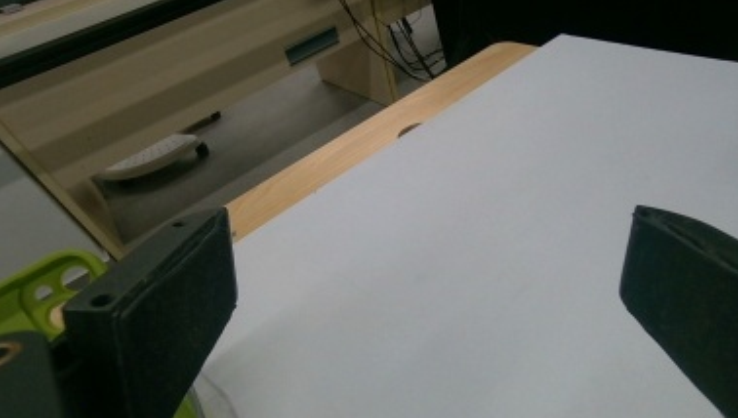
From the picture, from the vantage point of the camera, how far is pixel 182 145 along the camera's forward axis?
1741 mm

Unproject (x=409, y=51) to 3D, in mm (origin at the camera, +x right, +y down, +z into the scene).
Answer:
(171, -671, 1783)

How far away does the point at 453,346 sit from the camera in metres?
0.27

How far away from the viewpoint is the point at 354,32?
1511 millimetres

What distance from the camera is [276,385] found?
0.905 ft

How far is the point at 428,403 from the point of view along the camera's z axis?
0.800ft

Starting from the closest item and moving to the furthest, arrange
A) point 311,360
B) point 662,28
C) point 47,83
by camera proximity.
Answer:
point 311,360, point 662,28, point 47,83

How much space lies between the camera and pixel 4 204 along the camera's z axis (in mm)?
1121

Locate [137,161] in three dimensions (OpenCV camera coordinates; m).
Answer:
(-0.911, -0.189, 1.685)

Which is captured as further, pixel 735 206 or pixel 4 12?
pixel 4 12

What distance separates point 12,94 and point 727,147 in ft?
4.58

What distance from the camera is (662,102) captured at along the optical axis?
390 millimetres

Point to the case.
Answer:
(26, 297)

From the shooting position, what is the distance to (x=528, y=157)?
38.1cm

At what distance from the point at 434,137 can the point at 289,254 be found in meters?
0.19

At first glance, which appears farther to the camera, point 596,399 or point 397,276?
point 397,276

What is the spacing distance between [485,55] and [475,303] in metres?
0.43

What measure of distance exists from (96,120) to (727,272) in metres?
1.41
